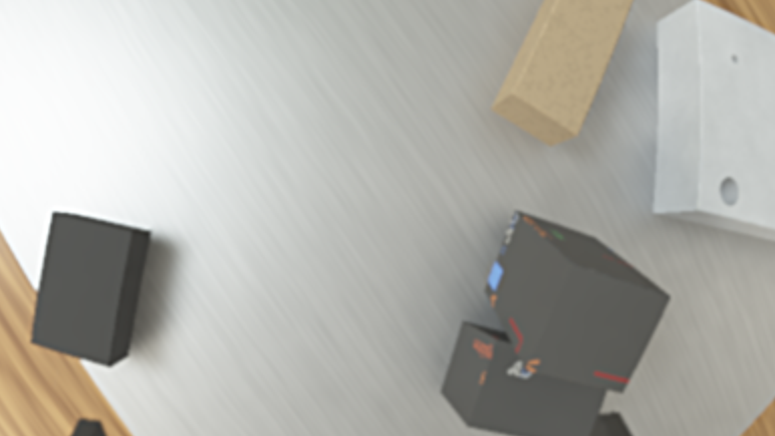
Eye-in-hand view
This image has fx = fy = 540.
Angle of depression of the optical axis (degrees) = 82 deg
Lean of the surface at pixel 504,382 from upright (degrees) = 90 deg
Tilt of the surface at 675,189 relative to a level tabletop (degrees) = 90 deg
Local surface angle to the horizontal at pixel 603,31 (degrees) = 0 deg
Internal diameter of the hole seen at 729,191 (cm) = 1.4 cm
